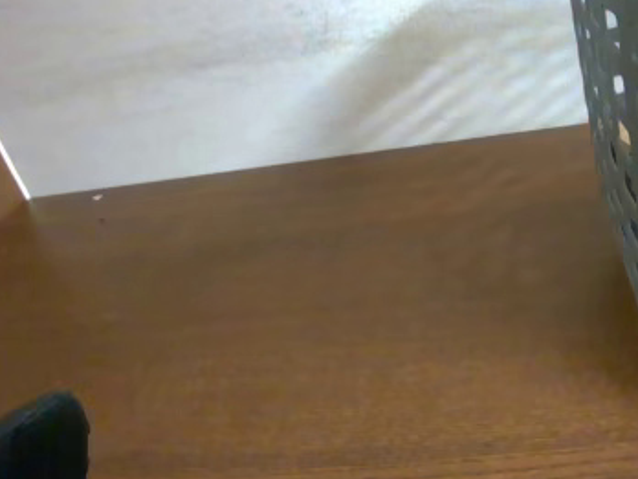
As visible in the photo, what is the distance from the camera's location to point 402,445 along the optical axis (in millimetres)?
305

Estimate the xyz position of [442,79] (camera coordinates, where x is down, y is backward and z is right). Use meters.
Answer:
(-0.158, -0.574, 0.123)

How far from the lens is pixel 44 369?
17.96 inches

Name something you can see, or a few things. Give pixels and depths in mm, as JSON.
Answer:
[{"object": "white wall", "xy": [237, 10], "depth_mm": 588}]

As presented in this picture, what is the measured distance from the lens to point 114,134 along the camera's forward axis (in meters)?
0.70

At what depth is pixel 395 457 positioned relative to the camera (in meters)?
0.30

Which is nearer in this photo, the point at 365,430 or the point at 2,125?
the point at 365,430

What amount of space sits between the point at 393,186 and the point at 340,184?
0.193ft

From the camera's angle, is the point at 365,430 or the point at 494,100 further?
the point at 494,100

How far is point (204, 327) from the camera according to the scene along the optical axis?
1.456ft

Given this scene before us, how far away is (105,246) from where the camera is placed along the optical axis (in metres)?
0.60

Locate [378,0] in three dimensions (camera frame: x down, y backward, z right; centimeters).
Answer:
(-22.4, -54.9, 5.6)

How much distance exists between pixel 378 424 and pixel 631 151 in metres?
0.19

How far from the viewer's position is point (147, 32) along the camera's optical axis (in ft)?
2.04

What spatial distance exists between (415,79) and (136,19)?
0.28 metres

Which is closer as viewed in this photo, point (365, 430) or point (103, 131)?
point (365, 430)

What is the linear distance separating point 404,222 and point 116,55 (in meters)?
0.36

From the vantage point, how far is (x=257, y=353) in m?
0.40
